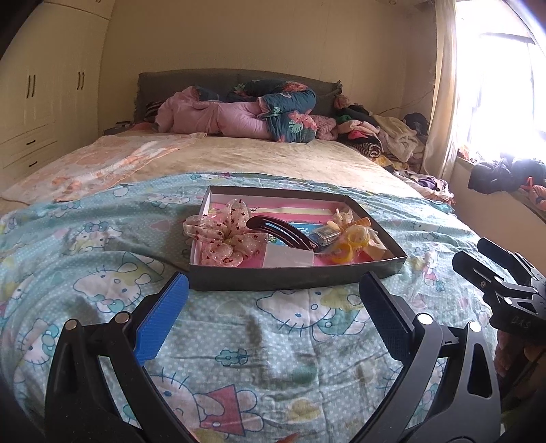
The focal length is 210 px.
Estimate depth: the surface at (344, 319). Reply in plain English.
The distance from the camera to the surface at (344, 319) is 207 millimeters.
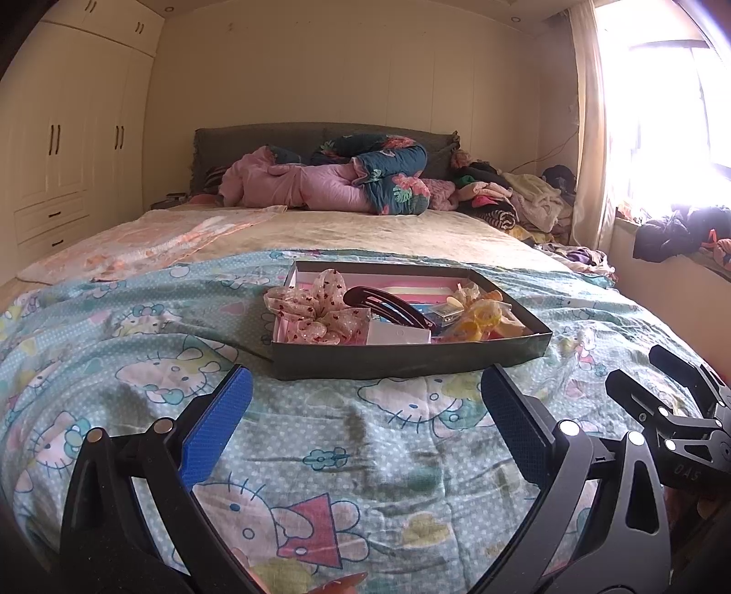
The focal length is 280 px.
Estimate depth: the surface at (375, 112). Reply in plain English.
The distance from the camera to the surface at (375, 112) is 2013 millimeters.
